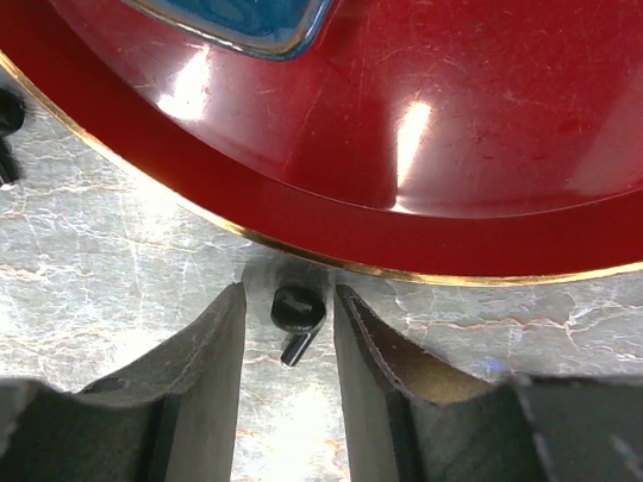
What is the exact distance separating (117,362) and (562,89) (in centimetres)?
16.9

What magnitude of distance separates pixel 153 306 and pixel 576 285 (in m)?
0.140

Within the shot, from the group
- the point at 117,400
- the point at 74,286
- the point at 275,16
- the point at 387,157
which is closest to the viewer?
the point at 117,400

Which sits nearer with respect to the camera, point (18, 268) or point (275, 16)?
point (275, 16)

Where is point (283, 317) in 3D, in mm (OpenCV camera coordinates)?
(-12, 24, 146)

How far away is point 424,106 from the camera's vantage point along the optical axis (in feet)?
0.425

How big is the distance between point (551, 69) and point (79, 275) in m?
0.158

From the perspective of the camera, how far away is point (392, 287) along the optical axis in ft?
0.507

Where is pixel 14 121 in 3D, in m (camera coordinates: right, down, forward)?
(-0.090, -0.035, 0.130)

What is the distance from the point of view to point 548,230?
13.4 centimetres

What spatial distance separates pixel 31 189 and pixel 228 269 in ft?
0.223

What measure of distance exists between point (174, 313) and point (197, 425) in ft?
0.297

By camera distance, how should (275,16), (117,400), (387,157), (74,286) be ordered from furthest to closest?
(74,286) → (387,157) → (275,16) → (117,400)

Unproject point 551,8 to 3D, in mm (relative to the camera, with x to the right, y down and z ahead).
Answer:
(59, -60, 120)

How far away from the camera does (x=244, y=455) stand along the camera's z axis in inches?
7.17

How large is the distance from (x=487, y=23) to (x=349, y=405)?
10.3 centimetres

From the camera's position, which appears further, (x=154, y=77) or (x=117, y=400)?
(x=154, y=77)

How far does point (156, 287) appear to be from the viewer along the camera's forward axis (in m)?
0.156

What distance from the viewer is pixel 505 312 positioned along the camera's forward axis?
15.7cm

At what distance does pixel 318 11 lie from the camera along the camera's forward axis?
0.304ft

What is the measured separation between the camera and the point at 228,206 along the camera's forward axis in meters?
0.120

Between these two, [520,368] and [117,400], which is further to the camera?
[520,368]

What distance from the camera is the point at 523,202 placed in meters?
0.139
